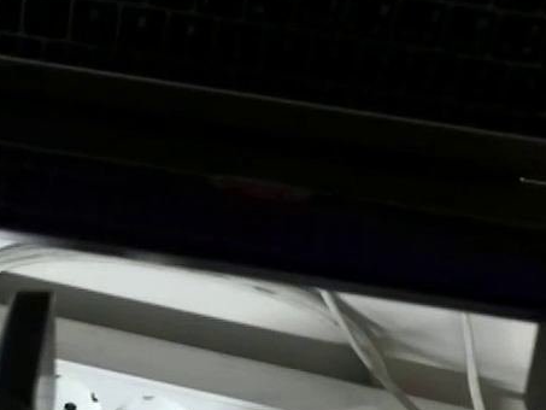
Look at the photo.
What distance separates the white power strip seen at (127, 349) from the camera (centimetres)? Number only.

39

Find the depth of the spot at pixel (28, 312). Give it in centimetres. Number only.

14

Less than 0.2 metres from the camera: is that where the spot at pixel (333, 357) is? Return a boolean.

False

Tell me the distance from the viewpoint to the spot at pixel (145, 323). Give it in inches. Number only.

16

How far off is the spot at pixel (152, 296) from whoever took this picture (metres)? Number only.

0.40

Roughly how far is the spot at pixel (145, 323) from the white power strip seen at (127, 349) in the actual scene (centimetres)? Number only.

2

